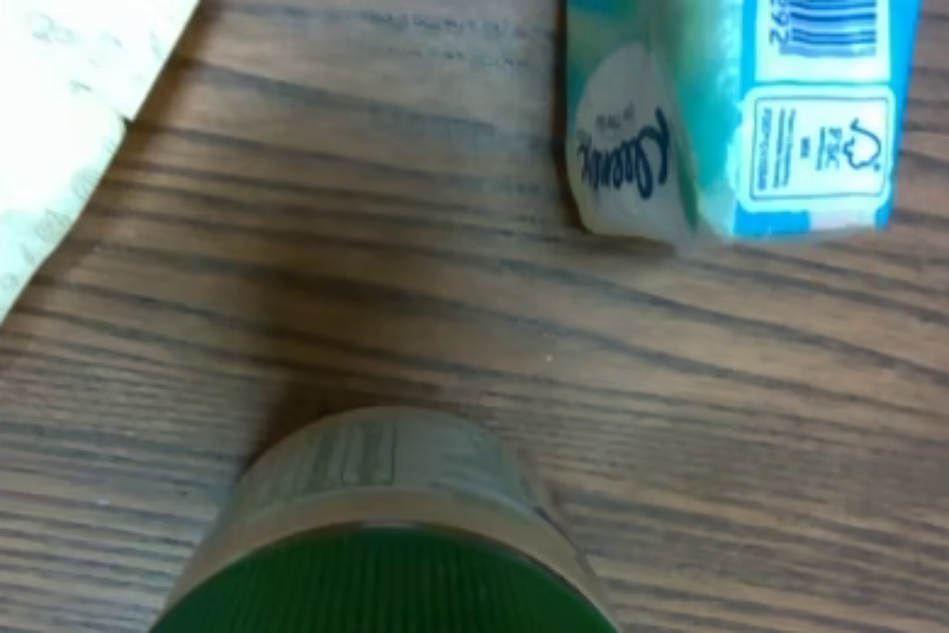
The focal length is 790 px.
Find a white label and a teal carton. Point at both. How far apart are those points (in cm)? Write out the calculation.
White label: pixel (818, 130), depth ≈ 8.5 cm
Teal carton: pixel (738, 79), depth ≈ 8.3 cm
Gap across the image ≈ 1.1 cm
Depth gap = 8.5 - 8.3 = 0.2 cm
Straight-line distance = √(gap across the image² + depth gap²) = √(1.1² + 0.2²) = 1.1 cm
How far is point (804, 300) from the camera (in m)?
0.143
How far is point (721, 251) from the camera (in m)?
0.141
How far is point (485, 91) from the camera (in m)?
0.134
